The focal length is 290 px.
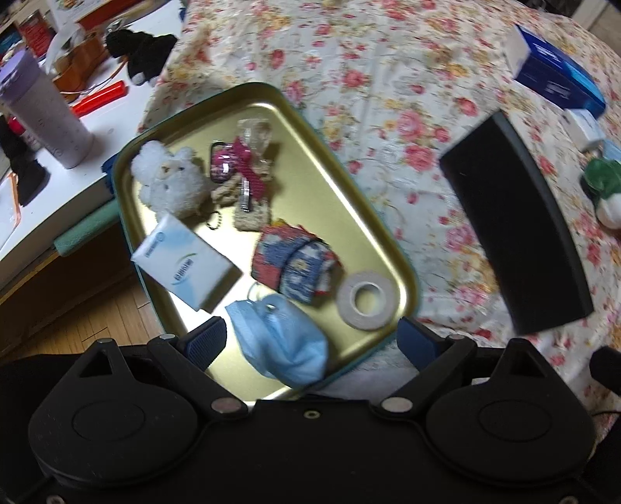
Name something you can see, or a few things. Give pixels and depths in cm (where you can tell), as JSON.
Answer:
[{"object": "small white-and-blue carton", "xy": [186, 264], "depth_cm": 21.5}, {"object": "white desk", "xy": [46, 202]}, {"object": "fluffy white plush toy", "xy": [170, 182], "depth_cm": 22.6}, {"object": "rolled red-and-blue knitted cloth", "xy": [294, 264], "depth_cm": 20.4}, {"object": "crumpled pale blue face mask", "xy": [283, 341], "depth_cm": 17.9}, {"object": "flowered bedspread", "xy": [388, 78], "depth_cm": 23.5}]

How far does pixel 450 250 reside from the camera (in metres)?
0.212

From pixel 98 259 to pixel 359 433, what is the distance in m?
0.612

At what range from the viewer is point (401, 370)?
0.637ft

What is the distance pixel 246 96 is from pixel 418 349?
305 millimetres

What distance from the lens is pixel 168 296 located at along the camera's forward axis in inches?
9.30

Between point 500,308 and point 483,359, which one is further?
point 500,308

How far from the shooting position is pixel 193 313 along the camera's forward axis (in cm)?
23.5

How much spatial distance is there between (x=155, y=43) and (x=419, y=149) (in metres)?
0.435

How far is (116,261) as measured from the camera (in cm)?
49.4

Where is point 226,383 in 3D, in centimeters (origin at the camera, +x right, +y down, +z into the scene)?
(-7.3, 11.1, 22.1)

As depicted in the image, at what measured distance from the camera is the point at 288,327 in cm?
17.3

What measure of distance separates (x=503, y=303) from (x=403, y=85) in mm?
213

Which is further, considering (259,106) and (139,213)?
(259,106)

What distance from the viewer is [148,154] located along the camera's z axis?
0.251 m

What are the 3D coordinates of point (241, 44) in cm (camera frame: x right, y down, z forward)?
(-9.2, -26.9, 29.5)

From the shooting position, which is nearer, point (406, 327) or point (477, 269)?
point (406, 327)

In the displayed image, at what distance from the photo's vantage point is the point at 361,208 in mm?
255
